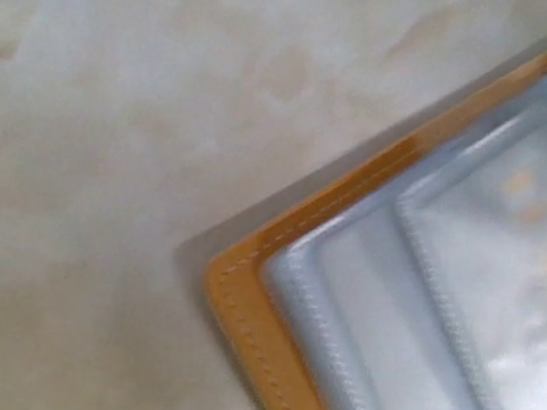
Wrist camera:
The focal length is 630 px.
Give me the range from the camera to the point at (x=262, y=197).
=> From the lens, the point at (x=262, y=197) is about 0.128 m away.
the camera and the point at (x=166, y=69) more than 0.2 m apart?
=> no
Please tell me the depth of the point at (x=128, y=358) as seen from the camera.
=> Looking through the camera, the point at (x=128, y=358) is about 0.115 m away.
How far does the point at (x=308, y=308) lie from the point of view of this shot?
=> The point at (x=308, y=308) has a depth from the camera of 0.121 m.
